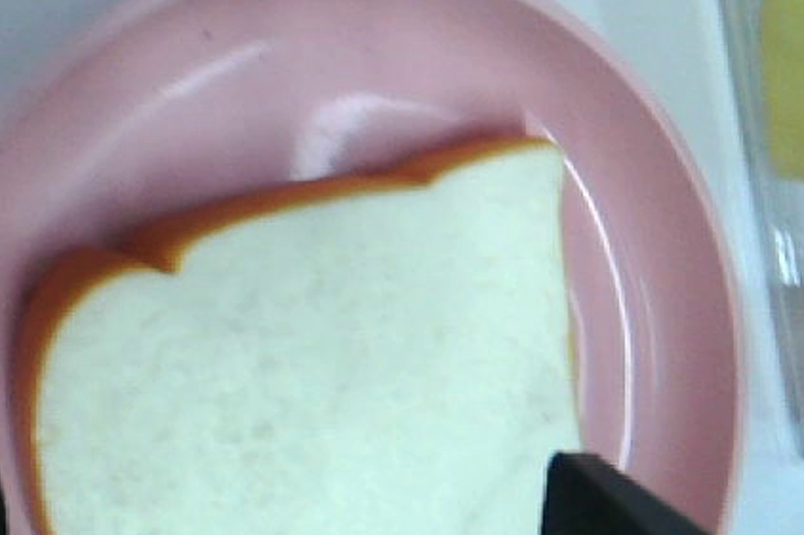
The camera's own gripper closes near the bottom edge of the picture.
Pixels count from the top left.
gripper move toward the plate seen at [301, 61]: 0.01 metres to the right; 0.04 metres up; 0.11 metres forward
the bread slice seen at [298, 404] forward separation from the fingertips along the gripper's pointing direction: 0.07 metres
